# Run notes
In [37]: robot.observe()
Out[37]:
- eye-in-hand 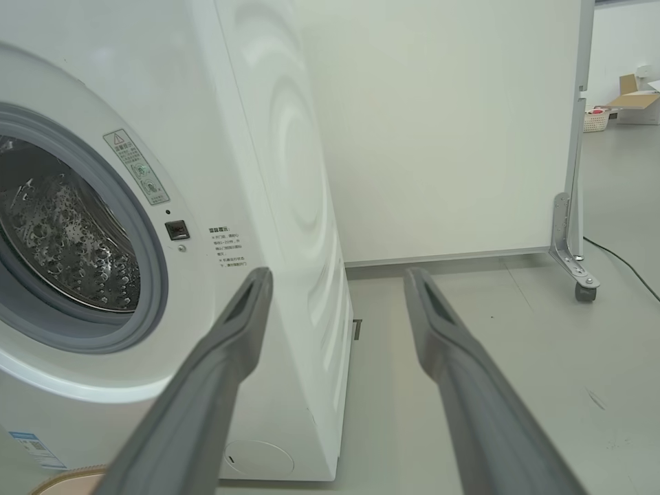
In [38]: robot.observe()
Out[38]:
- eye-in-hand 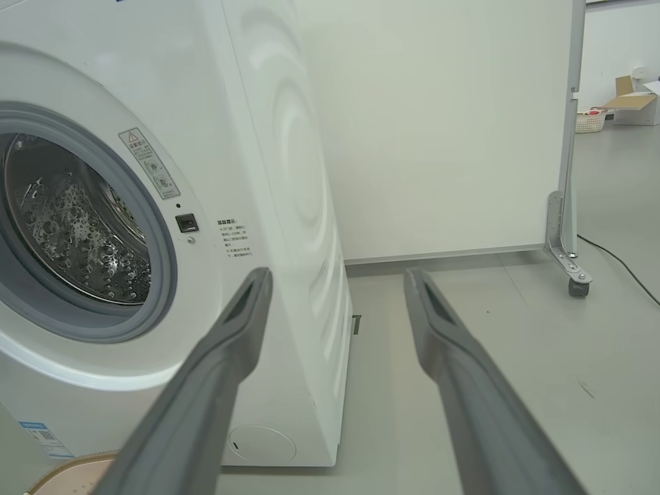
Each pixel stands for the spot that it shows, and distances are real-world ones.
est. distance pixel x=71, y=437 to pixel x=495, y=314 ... 94.7 cm.
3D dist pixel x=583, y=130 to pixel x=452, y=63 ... 241.7 cm.
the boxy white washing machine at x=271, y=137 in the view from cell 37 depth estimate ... 40.2 cm.
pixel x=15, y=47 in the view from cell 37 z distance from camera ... 28.8 cm.
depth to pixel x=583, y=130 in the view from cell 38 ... 256.0 cm.
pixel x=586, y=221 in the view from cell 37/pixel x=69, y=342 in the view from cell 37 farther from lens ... Pixel x=586, y=221 in the view from cell 37.
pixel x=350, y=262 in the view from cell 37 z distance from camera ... 102.3 cm.
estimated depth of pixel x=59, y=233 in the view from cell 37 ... 49.4 cm.
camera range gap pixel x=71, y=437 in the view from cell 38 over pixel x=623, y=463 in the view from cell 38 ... 9.7 cm.
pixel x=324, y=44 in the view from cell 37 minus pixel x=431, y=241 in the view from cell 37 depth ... -16.8 cm.
